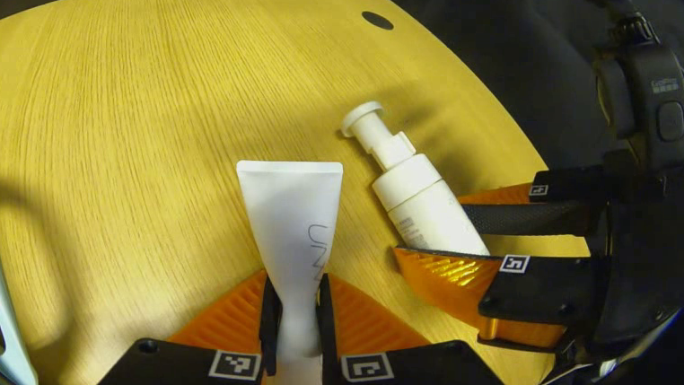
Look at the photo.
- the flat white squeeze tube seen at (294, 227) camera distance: 133 mm
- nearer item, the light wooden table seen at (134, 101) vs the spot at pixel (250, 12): the light wooden table seen at (134, 101)
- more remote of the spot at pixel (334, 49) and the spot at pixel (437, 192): the spot at pixel (334, 49)
